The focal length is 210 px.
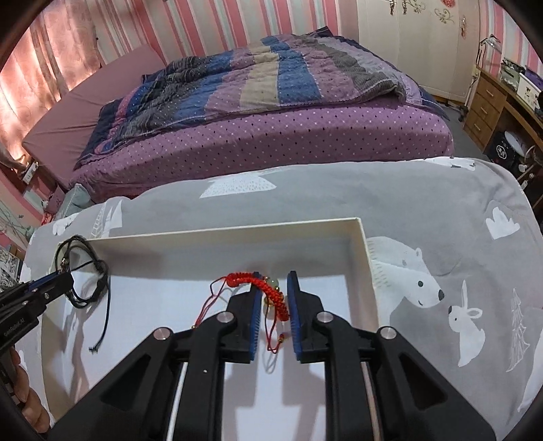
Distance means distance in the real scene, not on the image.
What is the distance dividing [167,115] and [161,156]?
22.6 cm

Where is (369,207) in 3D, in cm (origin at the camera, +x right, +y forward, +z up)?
(7.9, 15.6, 1.2)

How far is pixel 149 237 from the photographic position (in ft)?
0.45

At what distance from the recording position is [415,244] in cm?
13.2

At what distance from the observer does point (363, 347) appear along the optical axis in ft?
0.21

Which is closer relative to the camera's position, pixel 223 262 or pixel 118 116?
pixel 223 262

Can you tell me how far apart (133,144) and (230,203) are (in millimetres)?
1017

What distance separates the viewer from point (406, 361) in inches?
1.97

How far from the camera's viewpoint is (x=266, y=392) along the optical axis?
0.10 metres

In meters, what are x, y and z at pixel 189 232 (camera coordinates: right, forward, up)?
(-0.054, 0.130, -0.007)

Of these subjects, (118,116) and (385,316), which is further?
(118,116)

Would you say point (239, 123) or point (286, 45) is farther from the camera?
point (286, 45)

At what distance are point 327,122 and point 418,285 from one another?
697mm

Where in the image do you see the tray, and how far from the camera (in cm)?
[364,259], 10.7 cm

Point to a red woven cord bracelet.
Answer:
(261,288)

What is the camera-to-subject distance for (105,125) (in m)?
0.99

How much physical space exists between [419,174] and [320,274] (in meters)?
0.14

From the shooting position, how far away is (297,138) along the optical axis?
715 millimetres

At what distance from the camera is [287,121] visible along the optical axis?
70.0 cm
